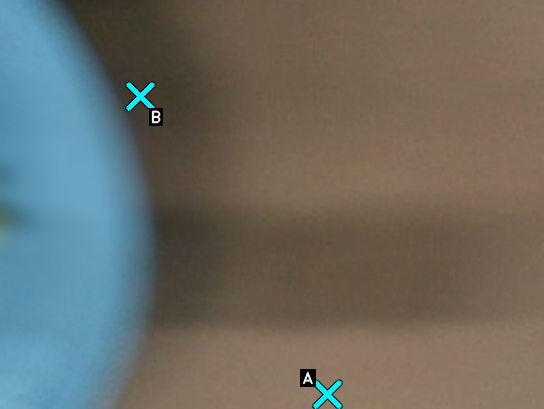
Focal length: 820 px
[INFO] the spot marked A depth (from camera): 23.8 cm.
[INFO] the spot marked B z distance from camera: 19.6 cm.
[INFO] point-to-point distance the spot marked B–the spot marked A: 10.2 cm.
